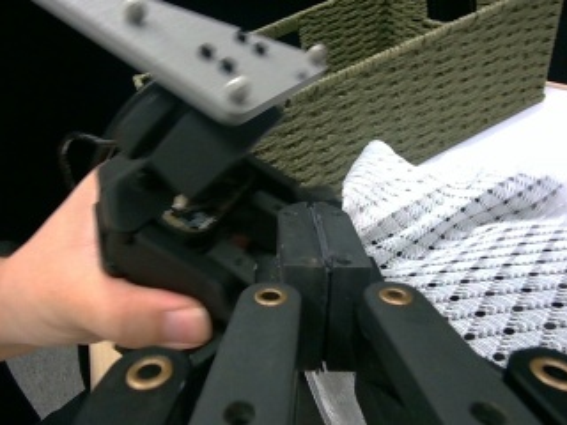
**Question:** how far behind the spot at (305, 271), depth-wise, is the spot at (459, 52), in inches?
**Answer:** 10.2 inches farther.

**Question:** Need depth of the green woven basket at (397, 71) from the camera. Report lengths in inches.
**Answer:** The camera is 12.6 inches from the green woven basket at (397, 71).

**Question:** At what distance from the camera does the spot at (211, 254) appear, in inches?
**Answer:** It's about 5.2 inches away.

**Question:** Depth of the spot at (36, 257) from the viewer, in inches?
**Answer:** Approximately 6.1 inches.

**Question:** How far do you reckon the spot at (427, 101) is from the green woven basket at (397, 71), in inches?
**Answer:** ~2.0 inches

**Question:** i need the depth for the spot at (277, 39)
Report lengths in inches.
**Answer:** I'd estimate 21.0 inches.

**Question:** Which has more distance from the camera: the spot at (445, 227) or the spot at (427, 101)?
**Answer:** The spot at (427, 101) is farther.

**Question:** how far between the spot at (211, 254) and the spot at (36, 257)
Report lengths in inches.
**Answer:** Roughly 3.2 inches.

